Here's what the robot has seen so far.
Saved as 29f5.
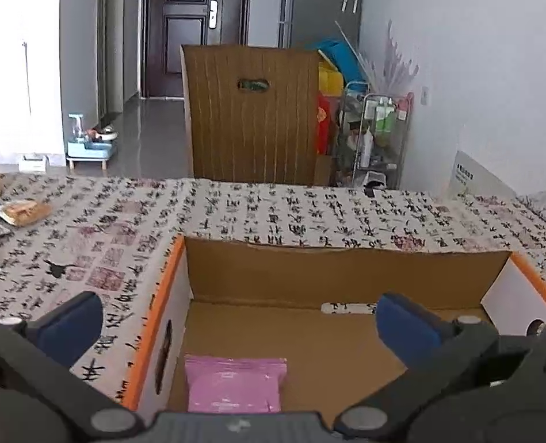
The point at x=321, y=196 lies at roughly 25.6 inches from the camera.
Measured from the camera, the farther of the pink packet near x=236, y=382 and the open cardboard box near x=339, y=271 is the open cardboard box.
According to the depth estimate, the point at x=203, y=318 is 14.8 inches from the camera.
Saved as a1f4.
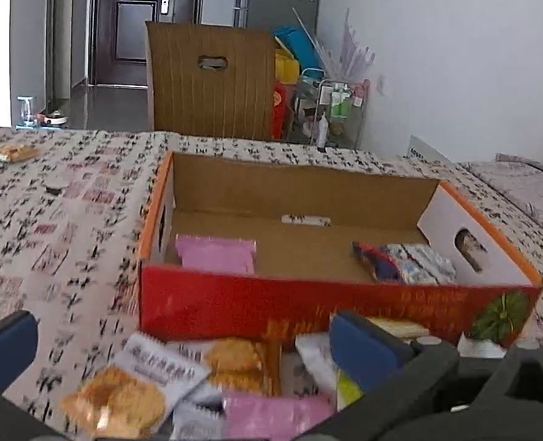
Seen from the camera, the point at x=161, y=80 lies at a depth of 46.6 inches.
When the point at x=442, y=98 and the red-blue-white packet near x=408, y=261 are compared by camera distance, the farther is the point at x=442, y=98.
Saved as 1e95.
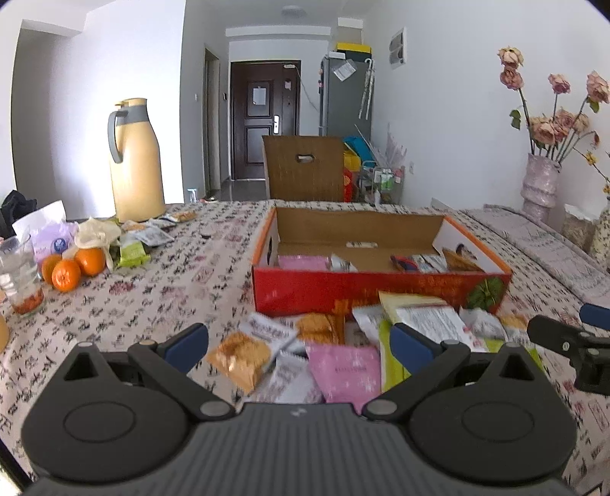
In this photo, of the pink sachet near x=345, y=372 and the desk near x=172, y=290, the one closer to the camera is the pink sachet.
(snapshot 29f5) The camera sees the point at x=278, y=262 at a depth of 15.0 inches.
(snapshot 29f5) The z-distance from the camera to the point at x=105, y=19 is 125.4 inches.
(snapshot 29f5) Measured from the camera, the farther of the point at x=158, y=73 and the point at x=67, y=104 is the point at x=158, y=73.
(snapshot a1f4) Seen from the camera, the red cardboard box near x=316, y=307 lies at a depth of 12.2 inches.
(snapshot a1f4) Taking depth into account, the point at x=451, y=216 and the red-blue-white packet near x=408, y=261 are 4.8 inches apart.
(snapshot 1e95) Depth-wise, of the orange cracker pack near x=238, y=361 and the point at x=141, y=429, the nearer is the point at x=141, y=429.
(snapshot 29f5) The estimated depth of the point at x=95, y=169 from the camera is 101.8 inches.
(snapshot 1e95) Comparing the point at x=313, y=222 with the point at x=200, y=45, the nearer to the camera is the point at x=313, y=222.
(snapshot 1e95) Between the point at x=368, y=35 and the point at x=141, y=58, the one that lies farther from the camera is the point at x=368, y=35.
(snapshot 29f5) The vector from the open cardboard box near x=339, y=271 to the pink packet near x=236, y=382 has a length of 5.8 inches.
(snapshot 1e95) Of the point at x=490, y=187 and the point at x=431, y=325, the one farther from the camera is the point at x=490, y=187.
